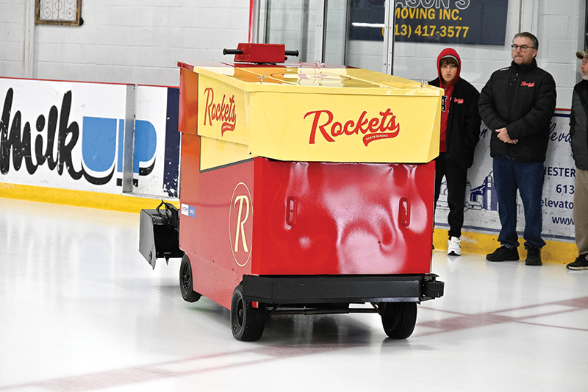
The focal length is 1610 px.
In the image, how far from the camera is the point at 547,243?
1311cm

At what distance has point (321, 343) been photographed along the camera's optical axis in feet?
24.6

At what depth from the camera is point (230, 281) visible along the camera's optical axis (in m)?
7.65

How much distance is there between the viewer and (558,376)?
6.73 metres

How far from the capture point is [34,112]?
17.9 m

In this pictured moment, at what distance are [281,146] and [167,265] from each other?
4455mm

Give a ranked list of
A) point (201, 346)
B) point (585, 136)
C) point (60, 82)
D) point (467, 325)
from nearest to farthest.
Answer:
point (201, 346) → point (467, 325) → point (585, 136) → point (60, 82)

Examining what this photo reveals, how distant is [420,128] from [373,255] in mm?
623

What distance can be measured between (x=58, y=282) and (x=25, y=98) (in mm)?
8564

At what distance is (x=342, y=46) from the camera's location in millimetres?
16336

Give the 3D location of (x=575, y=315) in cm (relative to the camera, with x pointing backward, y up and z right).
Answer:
(-925, -69, 162)

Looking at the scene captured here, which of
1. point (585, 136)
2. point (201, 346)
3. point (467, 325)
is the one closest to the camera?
point (201, 346)

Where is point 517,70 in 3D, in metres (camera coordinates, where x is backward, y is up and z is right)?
(-12.57, 0.98, 1.75)

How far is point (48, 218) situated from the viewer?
15236 millimetres

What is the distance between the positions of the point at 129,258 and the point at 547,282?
9.85 feet

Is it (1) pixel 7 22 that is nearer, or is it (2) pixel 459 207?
(2) pixel 459 207

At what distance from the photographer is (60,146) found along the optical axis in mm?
17576

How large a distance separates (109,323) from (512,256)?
18.7 feet

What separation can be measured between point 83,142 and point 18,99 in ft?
4.11

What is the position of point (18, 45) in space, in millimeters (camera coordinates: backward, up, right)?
(-22311, 2094, -3826)

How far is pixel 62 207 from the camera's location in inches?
668

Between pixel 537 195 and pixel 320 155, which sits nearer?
pixel 320 155

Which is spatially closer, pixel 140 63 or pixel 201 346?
pixel 201 346
